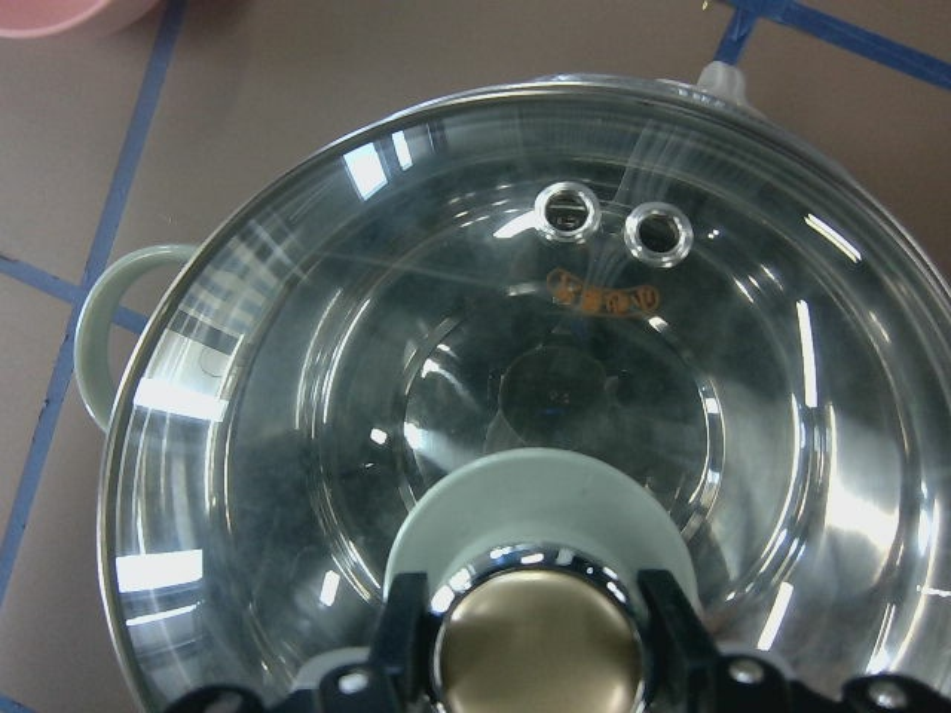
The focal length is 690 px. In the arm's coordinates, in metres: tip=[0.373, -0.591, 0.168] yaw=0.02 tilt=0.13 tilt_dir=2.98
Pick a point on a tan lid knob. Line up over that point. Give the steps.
Tan lid knob: at (543, 654)
Where the gripper would land: (531, 609)
Error right in the image ≈ 0.004 m
Error up in the image ≈ 0.004 m
Image right, in the arm's axes = (cos(yaw), sin(yaw)) = (cos(0.02), sin(0.02)) = (1.000, 0.020)
Image up, in the arm's axes = (-sin(yaw), cos(yaw)) = (-0.020, 1.000)
Move = error right × image right + error up × image up = 0.004 × (1.000, 0.020) + 0.004 × (-0.020, 1.000) = (0.004, 0.004) m
Goal = tip + move = (0.373, -0.591) + (0.004, 0.004) = (0.377, -0.587) m
Distance to move = √(0.004² + 0.004²) = 0.006 m
Already lined up (within 0.02 m)? 0.006 < 0.02, so yes
